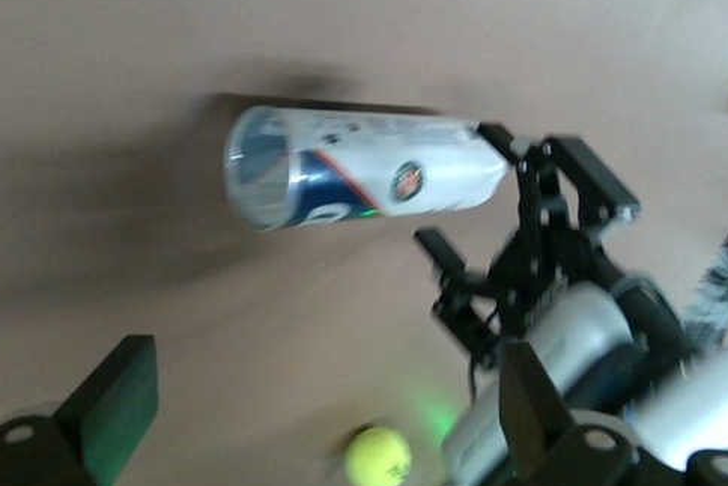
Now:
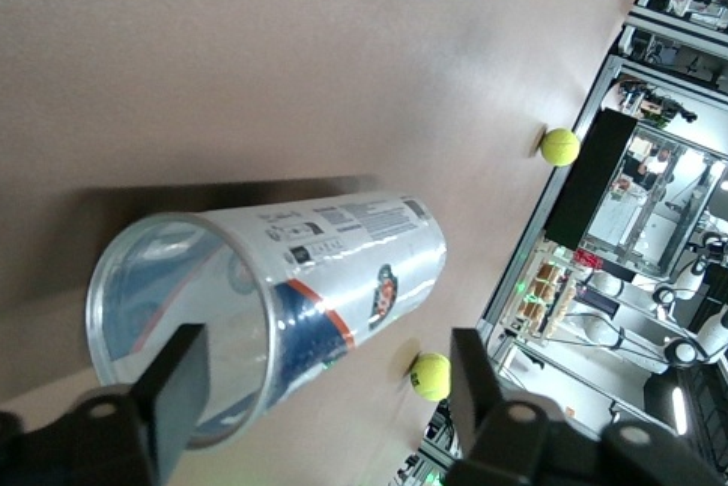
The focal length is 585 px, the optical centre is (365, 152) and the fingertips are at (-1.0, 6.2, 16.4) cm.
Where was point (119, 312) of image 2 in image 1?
[245, 159]
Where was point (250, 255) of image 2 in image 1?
[292, 133]
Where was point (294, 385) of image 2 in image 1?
[315, 213]
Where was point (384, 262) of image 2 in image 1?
[408, 160]
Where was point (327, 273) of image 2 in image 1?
[349, 154]
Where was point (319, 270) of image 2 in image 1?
[343, 150]
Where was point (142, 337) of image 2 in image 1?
[256, 177]
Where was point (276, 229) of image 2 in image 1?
[321, 123]
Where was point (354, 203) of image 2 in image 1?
[408, 120]
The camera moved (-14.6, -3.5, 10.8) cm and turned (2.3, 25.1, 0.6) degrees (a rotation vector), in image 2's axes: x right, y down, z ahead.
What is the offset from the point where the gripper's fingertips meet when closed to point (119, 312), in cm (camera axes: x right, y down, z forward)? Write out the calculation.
Match in image 1: (245, 159)
Lens distortion: small
Corrected for the turn = (245, 159) rotated by (-2.3, -25.1, -0.6) degrees = (-71, 190)
Shift in x = -71 - 119 = -190 px
Pixels from centre = -71 - 365 = -436 px
Depth = (focal length * move right - pixels from centre * move ahead) / shift = (585 * (-14.6) - (-436) * 10.8) / (-190) = (-8541 - (-4708.8)) / (-190) = -3832.2 / (-190) = 20.2 cm
Right of the camera = (x - centre x) * depth / focal length = (119 - 365) * 20.2 / 585 = -8.5 cm
Down from the camera = (y - centre y) * depth / focal length = (312 - 152) * 20.2 / 585 = 5.5 cm
From the fingertips = (right, down, depth) - fingertips = (-8.5, 5.5, 20.2) - (-1.0, 6.2, 16.4) = (-7.5, -0.7, 3.8) cm
Would closing now pinch that exact spot? no
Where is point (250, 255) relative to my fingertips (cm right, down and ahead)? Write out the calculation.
Match in image 1: (292, 133)
Lens distortion: small
Corrected for the turn = (292, 133) rotated by (-2.3, -25.1, -0.6) degrees = (-4, 158)
Shift in x = -4 - 250 = -254 px
Pixels from centre = -4 - 365 = -369 px
Depth = (focal length * move right - pixels from centre * move ahead) / shift = (585 * (-14.6) - (-369) * 10.8) / (-254) = (-8541 - (-3985.2)) / (-254) = -4555.8 / (-254) = 17.9 cm
Right of the camera = (x - centre x) * depth / focal length = (250 - 365) * 17.9 / 585 = -3.5 cm
Down from the camera = (y - centre y) * depth / focal length = (255 - 152) * 17.9 / 585 = 3.2 cm
From the fingertips = (right, down, depth) - fingertips = (-3.5, 3.2, 17.9) - (-1.0, 6.2, 16.4) = (-2.5, -3.0, 1.5) cm
Would closing now pinch that exact spot? no
